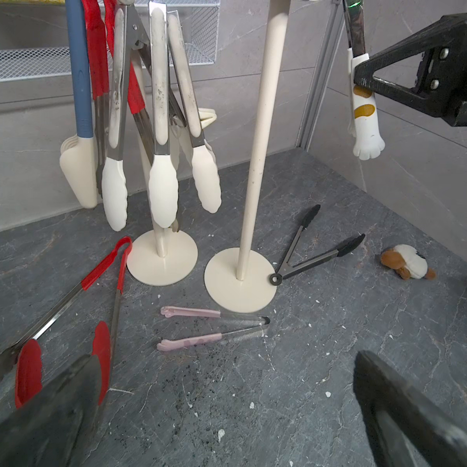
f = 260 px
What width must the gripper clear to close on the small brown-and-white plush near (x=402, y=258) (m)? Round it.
Around 0.06 m, I'd say.
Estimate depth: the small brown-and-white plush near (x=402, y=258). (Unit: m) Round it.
That's 0.53 m.
